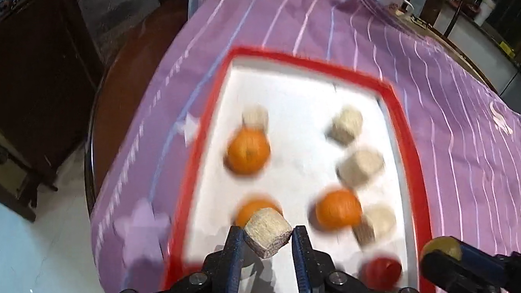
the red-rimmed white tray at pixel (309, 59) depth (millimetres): 247
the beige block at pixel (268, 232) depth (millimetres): 111
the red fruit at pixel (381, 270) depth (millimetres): 151
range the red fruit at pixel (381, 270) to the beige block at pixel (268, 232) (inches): 4.1
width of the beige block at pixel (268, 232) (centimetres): 2.3
